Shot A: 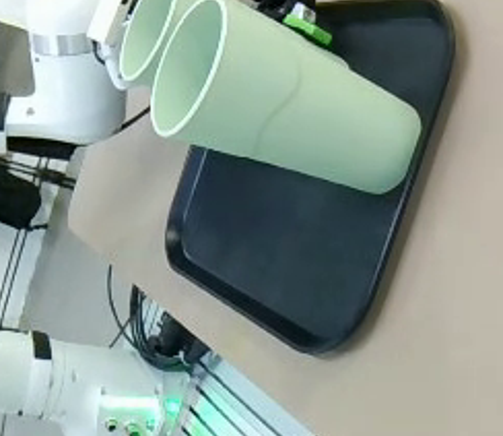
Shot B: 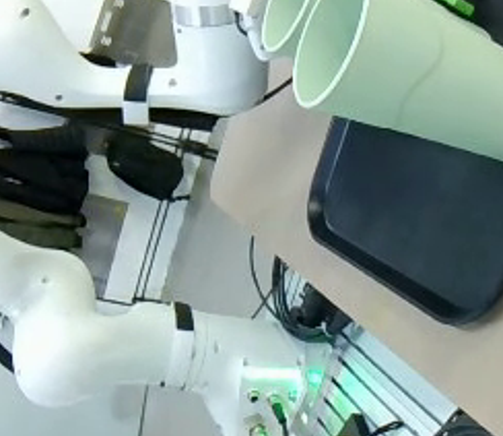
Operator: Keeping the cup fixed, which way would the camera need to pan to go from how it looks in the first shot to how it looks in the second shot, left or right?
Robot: left
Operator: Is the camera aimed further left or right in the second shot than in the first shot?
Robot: left
